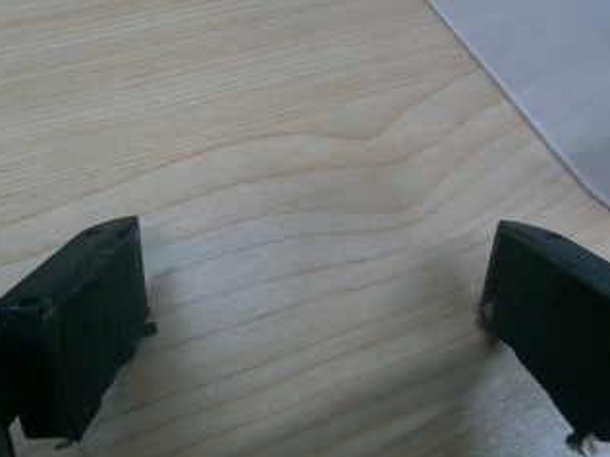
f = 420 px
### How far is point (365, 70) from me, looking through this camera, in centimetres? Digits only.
17.7

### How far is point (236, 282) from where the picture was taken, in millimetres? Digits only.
131

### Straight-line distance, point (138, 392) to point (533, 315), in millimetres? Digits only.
102

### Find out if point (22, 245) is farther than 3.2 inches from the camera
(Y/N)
Y.

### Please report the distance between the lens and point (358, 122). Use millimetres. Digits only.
164

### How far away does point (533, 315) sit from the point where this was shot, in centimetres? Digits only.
9.0

